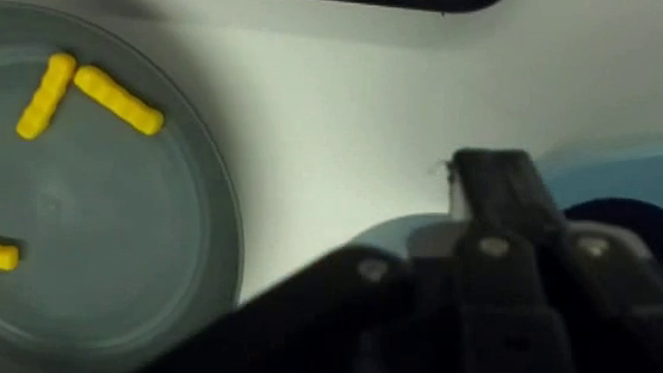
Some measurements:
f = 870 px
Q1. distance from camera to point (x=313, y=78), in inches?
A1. 18.4 inches

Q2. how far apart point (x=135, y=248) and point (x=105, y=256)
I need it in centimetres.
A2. 2.1 centimetres

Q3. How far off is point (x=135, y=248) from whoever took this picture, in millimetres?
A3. 516 millimetres

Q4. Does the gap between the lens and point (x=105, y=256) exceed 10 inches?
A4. yes

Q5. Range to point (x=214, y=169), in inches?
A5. 18.8 inches

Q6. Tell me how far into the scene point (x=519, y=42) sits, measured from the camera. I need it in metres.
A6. 0.437 metres

